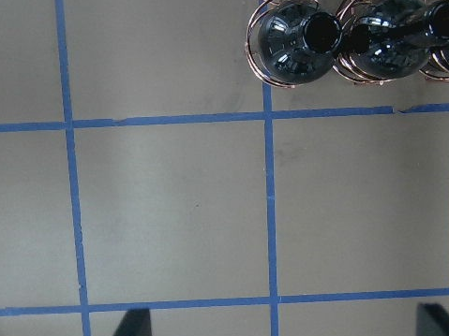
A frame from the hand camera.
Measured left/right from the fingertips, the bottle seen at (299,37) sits 2.1 centimeters to the right.
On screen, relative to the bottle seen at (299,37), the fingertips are lower.
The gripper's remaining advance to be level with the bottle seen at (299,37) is 13.6 centimeters.
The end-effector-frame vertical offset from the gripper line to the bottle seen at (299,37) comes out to 12.0 centimeters up.
